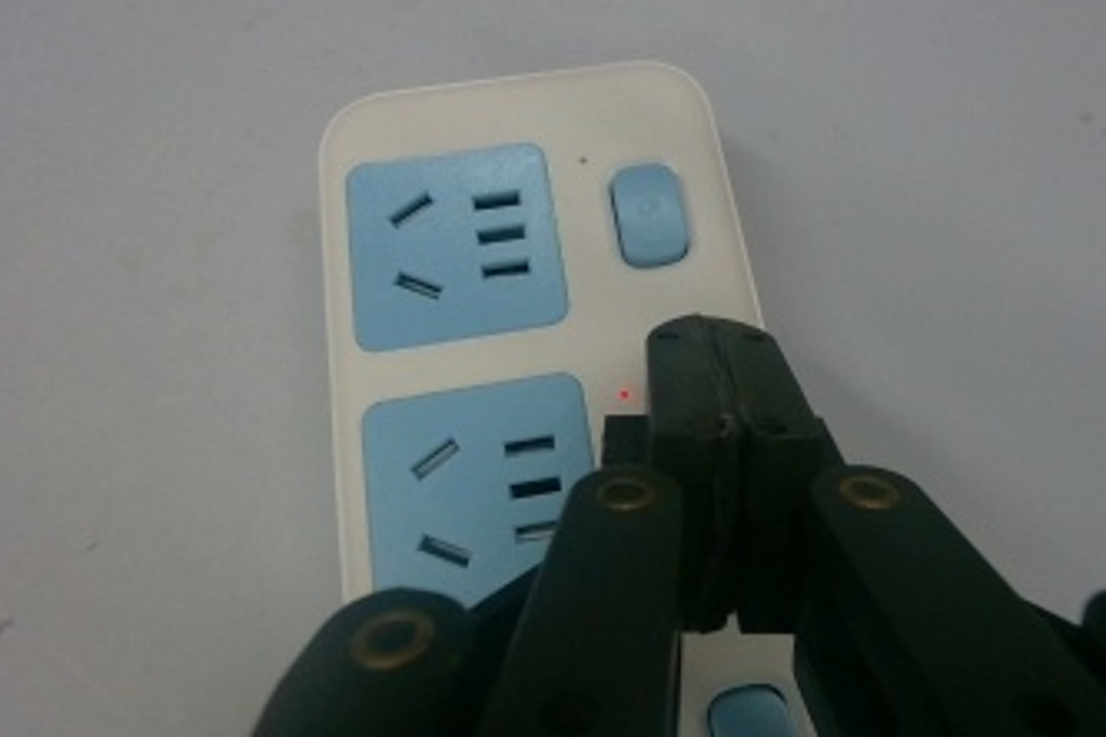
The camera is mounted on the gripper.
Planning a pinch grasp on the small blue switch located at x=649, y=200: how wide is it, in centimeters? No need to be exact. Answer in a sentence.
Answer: The real-world width of the small blue switch located at x=649, y=200 is close to 1 cm.
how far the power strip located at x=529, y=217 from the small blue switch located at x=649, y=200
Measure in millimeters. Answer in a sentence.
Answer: distance from the power strip located at x=529, y=217 to the small blue switch located at x=649, y=200 is roughly 21 mm
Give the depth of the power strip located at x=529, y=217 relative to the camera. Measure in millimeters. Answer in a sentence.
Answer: From the lens, the power strip located at x=529, y=217 is about 123 mm away.
